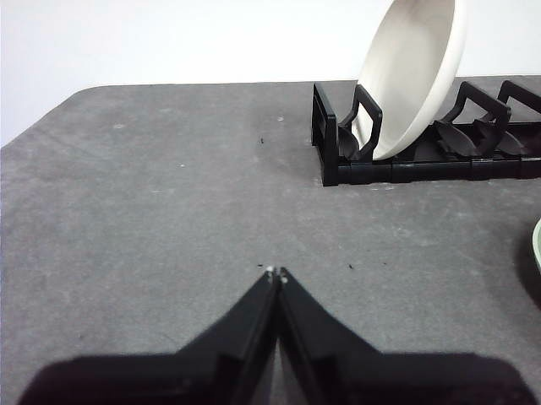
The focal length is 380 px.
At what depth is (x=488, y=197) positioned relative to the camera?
0.385 meters

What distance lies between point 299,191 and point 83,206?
0.219 m

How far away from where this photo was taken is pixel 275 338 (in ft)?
0.391

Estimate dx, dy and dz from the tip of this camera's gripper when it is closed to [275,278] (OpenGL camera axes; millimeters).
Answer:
(0, 3, 13)

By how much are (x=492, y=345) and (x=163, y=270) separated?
0.780 ft

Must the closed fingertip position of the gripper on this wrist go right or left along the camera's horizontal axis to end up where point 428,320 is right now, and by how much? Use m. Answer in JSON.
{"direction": "right", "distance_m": 0.103}

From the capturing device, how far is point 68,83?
73.3cm

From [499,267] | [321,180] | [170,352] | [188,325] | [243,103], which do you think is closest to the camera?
[170,352]

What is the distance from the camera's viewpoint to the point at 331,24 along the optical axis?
27.67 inches

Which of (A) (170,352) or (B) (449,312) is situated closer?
(A) (170,352)

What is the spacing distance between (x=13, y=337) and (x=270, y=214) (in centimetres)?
21.8

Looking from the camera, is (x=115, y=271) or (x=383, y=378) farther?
(x=115, y=271)

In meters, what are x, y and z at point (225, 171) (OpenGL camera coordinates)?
(-0.060, 0.036, -0.443)

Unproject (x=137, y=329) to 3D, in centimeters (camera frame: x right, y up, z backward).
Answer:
(-9.4, -8.5, -25.9)

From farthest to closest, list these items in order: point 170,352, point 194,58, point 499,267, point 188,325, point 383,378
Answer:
1. point 194,58
2. point 499,267
3. point 188,325
4. point 170,352
5. point 383,378

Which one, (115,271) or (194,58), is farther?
(194,58)

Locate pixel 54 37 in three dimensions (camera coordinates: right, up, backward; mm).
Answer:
(-398, 297, -689)

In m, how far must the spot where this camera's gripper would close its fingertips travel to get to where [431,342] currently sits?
0.164

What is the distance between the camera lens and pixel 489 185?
40.6 cm

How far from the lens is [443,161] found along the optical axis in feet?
1.358

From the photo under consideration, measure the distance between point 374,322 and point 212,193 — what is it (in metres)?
0.215

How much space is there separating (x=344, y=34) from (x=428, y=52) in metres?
0.358

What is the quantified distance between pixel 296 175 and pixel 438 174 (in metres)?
0.153

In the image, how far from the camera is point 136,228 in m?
0.353

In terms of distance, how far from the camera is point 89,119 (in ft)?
1.932

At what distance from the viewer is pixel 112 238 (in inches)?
13.45

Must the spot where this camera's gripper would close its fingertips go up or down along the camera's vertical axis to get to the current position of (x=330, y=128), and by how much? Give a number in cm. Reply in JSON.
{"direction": "up", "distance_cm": 10.2}
